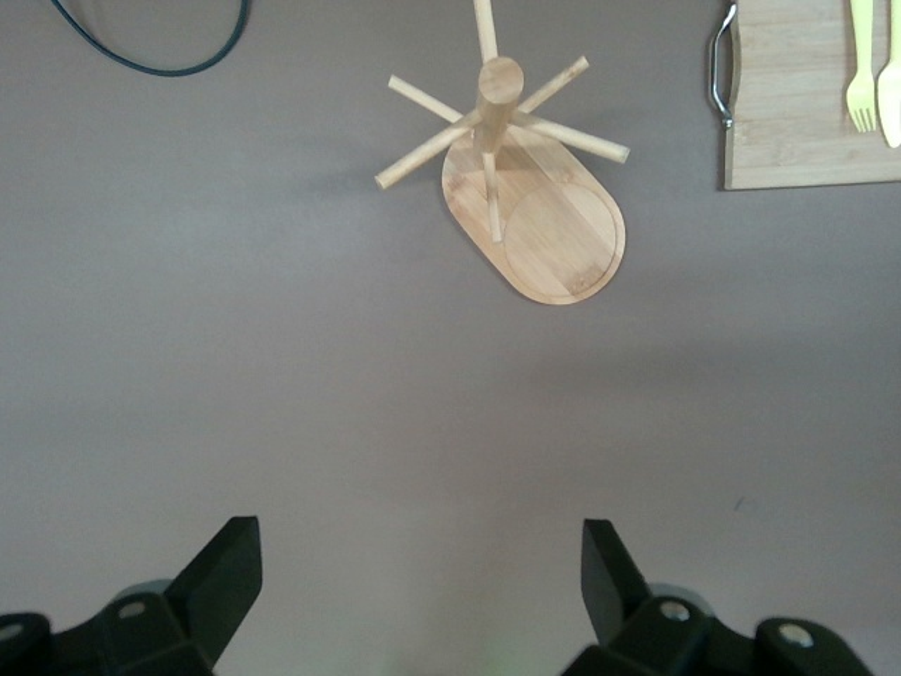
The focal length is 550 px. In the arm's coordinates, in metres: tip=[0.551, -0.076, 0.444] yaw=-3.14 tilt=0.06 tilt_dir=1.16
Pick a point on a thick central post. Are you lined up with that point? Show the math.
Thick central post: at (501, 80)
Spot straight below the gripper: (456, 341)
Gap right in the image ≈ 0.034 m
Gap up in the image ≈ 0.180 m
Image right, in the arm's axes = (cos(yaw), sin(yaw)) = (cos(-3.14), sin(-3.14)) = (-1.000, -0.002)
Image up, in the arm's axes = (-sin(yaw), cos(yaw)) = (0.002, -1.000)
Move = gap right × image right + gap up × image up = 0.034 × (-1.000, -0.002) + 0.180 × (0.002, -1.000) = (-0.034, -0.180) m
Target = tip + move = (0.551, -0.076) + (-0.034, -0.180) = (0.517, -0.256) m
Distance to move = √((-0.034)² + (-0.180)²) = 0.183 m
Lined up (within 0.02 m)? 0.183 ≥ 0.02, so no
